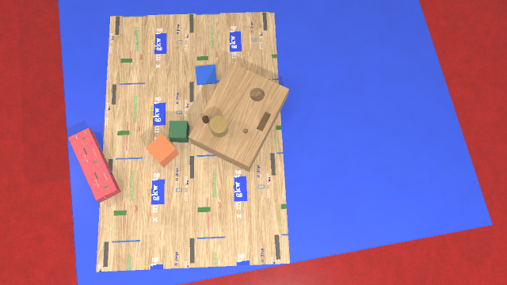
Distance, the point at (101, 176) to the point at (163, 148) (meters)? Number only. 0.151
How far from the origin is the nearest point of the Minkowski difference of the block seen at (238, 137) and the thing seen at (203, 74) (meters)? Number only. 0.018
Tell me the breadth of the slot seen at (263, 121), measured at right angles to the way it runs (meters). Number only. 0.015
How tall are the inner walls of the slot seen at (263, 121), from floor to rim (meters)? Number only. 0.022
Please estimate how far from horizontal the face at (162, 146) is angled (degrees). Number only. 0
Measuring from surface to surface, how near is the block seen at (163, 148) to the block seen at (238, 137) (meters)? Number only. 0.037
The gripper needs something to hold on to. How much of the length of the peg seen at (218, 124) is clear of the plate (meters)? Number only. 0.035
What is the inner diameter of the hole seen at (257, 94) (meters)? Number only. 0.034
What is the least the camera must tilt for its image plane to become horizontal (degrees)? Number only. 16
